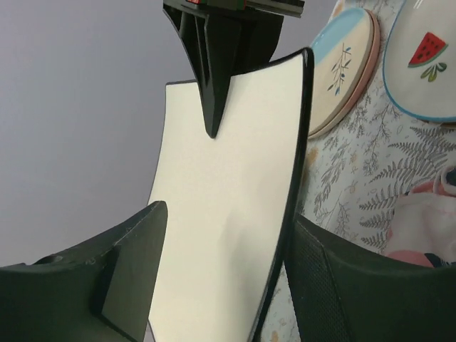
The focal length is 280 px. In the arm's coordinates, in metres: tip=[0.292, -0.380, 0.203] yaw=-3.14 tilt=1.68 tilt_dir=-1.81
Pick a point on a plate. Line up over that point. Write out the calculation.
Plate: at (418, 67)
Spot straight below the gripper: (238, 213)
Error right in the picture ≈ 0.109 m
Error up in the picture ≈ 0.166 m
Picture right, in the arm's axes = (cos(yaw), sin(yaw)) = (cos(-3.14), sin(-3.14)) = (-1.000, -0.002)
Picture up, in the arm's axes = (-sin(yaw), cos(yaw)) = (0.002, -1.000)
Move = error right × picture right + error up × picture up = 0.109 × (-1.000, -0.002) + 0.166 × (0.002, -1.000) = (-0.109, -0.166) m
Target = tip + move = (0.292, -0.380) + (-0.109, -0.166) = (0.183, -0.546) m
Length of the move = √((-0.109)² + (-0.166)²) = 0.199 m
Lined up to begin with (within 0.02 m)? 0.199 ≥ 0.02, so no
